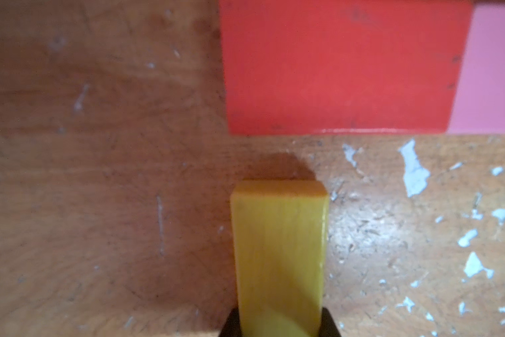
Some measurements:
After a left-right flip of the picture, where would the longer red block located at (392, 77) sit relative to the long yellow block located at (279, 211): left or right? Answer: Left
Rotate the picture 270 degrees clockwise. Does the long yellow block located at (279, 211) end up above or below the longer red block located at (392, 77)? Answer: Below
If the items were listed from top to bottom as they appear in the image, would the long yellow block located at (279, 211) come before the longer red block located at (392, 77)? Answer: No
